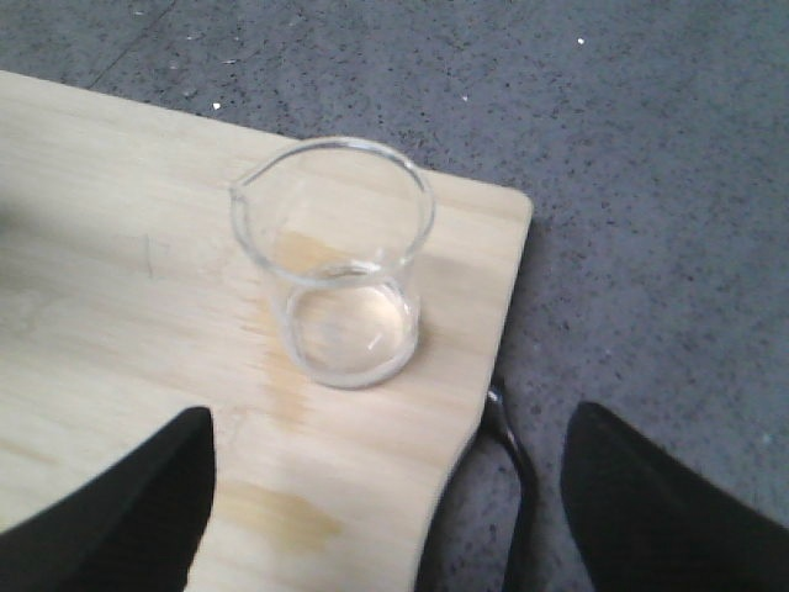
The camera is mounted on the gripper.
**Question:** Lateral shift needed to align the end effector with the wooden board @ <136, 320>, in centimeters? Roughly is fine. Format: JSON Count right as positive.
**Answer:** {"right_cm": -8}

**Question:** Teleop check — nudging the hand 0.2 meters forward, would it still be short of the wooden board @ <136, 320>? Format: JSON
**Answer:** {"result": false}

